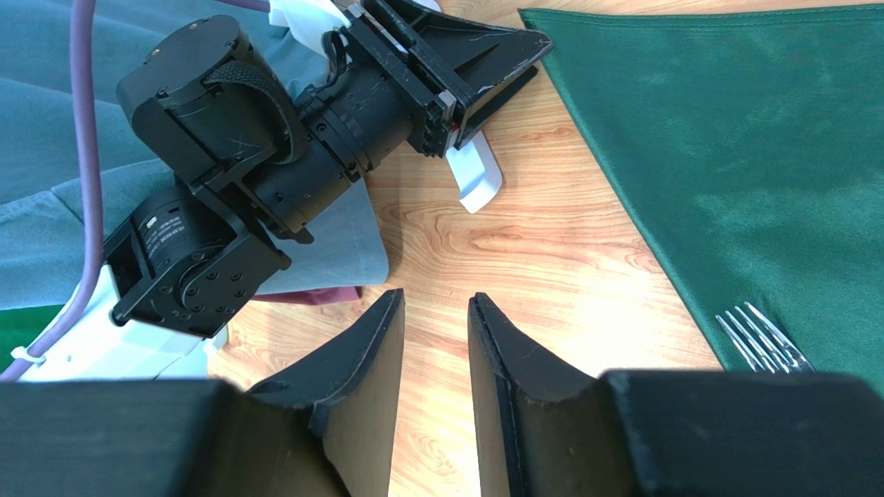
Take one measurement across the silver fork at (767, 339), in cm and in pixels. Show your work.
Physical size ~ 2.3 cm
Endpoints: (746, 359), (780, 329)
Apparent size = sqrt((780 - 746)**2 + (359 - 329)**2) = 45 px
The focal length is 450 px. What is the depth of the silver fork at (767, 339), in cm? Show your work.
Distance = focal length * physical size / apparent size = 450 * 2.3 / 45 = 23.0 cm
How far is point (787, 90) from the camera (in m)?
0.226
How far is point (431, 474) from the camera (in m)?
0.401
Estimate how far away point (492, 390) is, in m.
0.078
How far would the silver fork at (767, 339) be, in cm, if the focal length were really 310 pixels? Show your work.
Distance = focal length * physical size / apparent size = 310 * 2.3 / 45 = 15.8 cm
